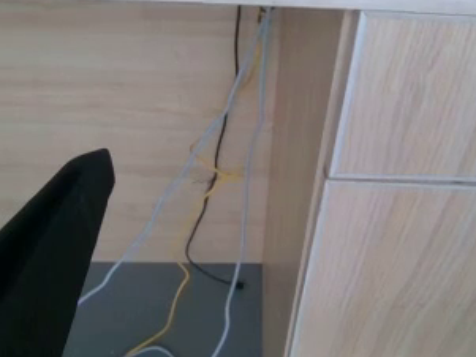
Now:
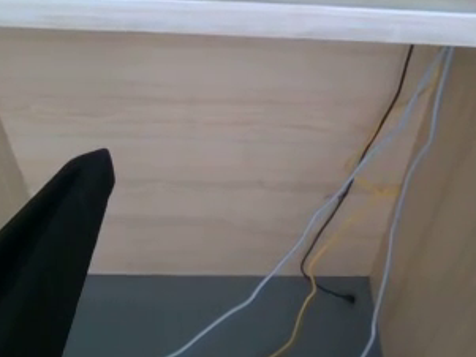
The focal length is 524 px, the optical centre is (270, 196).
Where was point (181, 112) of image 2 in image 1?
[24, 95]
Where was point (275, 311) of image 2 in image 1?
[159, 297]
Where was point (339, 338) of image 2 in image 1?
[219, 325]
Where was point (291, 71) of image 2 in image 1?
[121, 53]
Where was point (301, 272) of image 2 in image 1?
[185, 259]
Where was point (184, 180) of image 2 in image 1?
[47, 164]
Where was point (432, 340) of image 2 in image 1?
[270, 324]
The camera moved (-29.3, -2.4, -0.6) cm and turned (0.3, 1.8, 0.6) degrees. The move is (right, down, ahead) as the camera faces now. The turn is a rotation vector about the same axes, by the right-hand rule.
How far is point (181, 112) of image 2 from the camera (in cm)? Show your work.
Same point in image 1: (24, 95)
Lens distortion: small
With the camera's turn undone = (24, 95) rotated by (-0.3, -1.8, -0.6) degrees = (3, 99)
Parallax in x = 3 − 181 = -178 px
Pixels from centre = 3 − 270 = -267 px
Depth = (focal length × move right − pixels from centre × move ahead) ÷ parallax = (524 × (-29.3) − (-267) × (-0.6)) ÷ (-178) = (-15353.2 − 160.2) ÷ (-178) = -15513.4 ÷ (-178) = 87.2 cm
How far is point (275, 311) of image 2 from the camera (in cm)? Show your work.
Same point in image 1: (159, 297)
Lens distortion: small
With the camera's turn undone = (159, 297) rotated by (-0.3, -1.8, -0.6) degrees = (143, 302)
Parallax in x = 143 − 275 = -132 px
Pixels from centre = 143 − 270 = -127 px
Depth = (focal length × move right − pixels from centre × move ahead) ÷ parallax = (524 × (-29.3) − (-127) × (-0.6)) ÷ (-132) = (-15353.2 − 76.2) ÷ (-132) = -15429.4 ÷ (-132) = 116.9 cm
